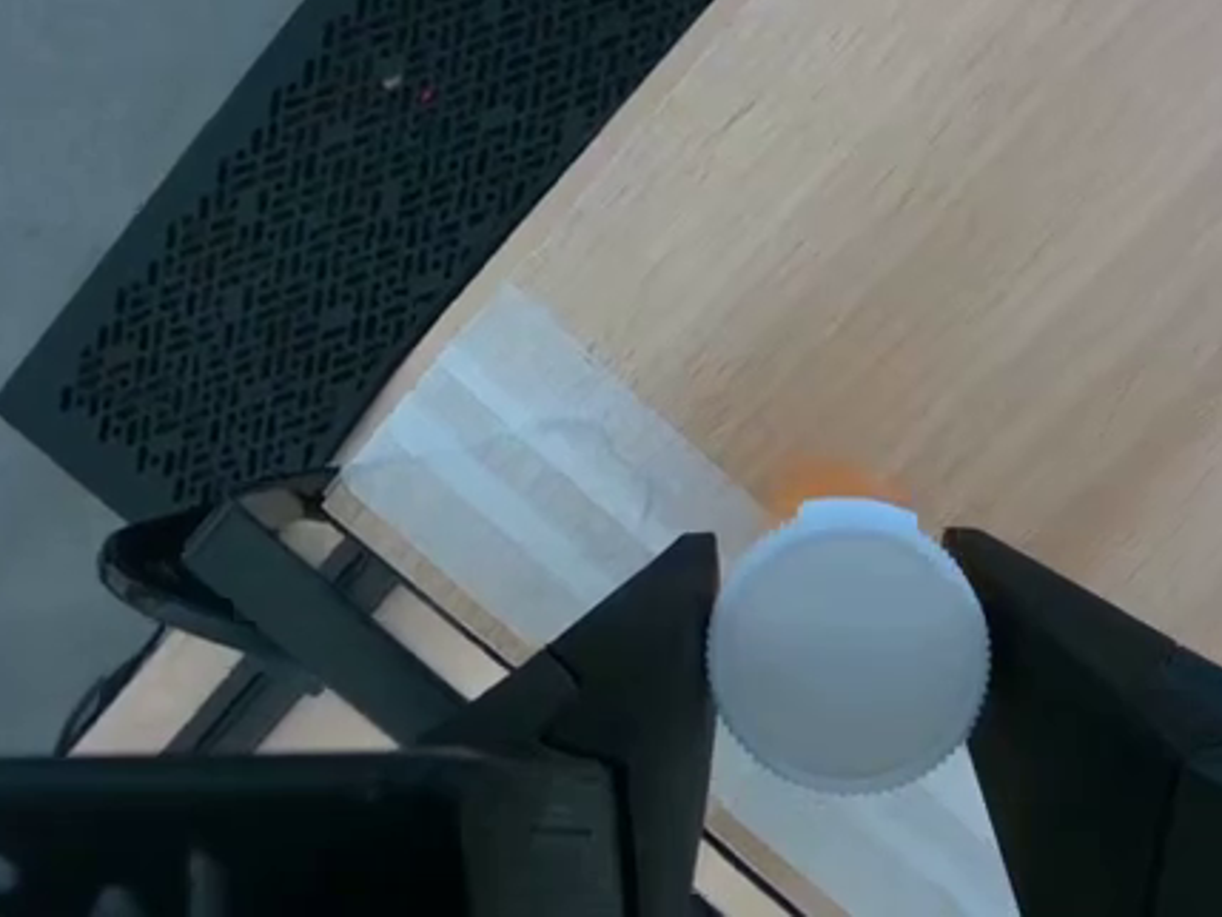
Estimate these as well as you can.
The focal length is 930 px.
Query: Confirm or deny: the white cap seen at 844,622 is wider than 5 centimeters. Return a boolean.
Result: false
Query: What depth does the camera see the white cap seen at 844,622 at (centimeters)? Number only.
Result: 8.2
